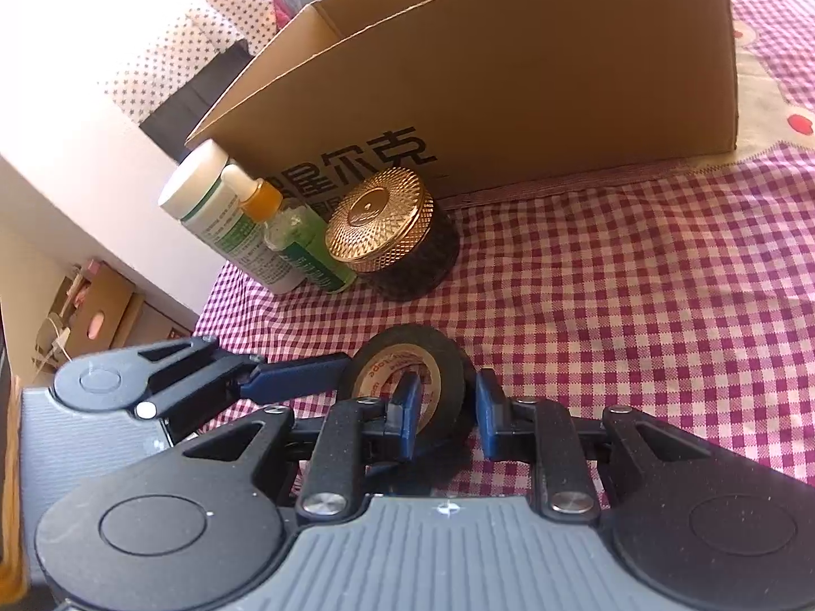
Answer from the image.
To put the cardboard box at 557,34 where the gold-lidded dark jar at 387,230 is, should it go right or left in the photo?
left
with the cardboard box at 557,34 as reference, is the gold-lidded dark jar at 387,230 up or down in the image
down
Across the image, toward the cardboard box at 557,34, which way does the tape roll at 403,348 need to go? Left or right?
right
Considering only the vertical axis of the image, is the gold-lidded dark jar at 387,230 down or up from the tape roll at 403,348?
up
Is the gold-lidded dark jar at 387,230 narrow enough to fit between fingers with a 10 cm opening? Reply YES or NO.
YES
